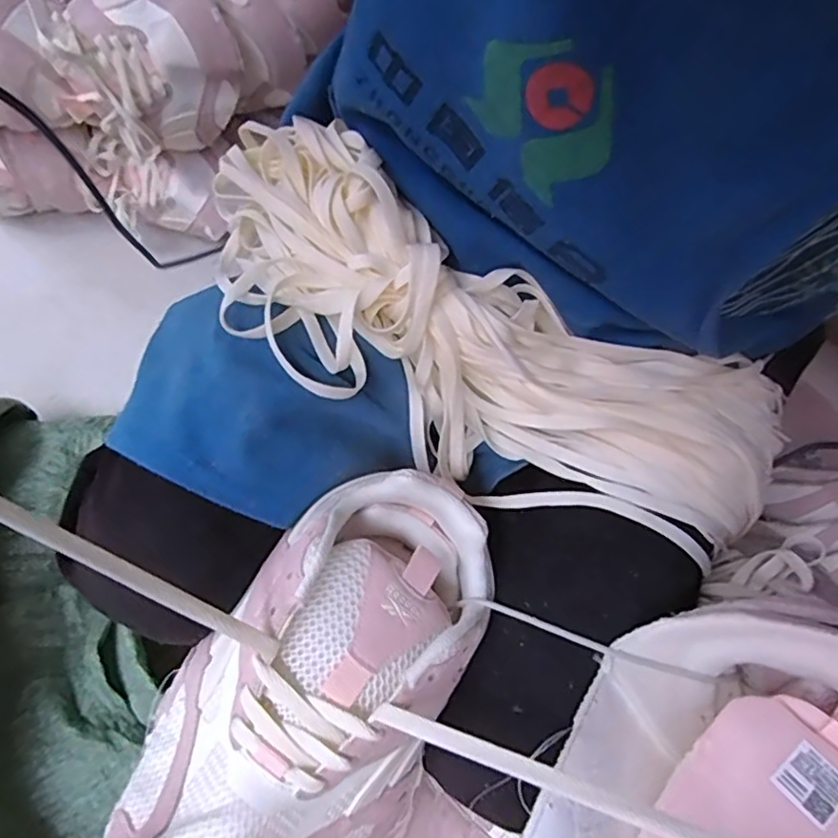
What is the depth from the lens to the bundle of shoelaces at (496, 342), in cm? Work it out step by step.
Opposite edges: (215, 193), (760, 509)
Real span across the view ≈ 36.3 cm
Apparent span = √((760 − 215)² + (509 − 193)²) = 630 px
Focal length ≈ 610 px
Distance from the camera = focal length × real span / apparent span = 610 × 36.3 / 630 = 35.1 cm
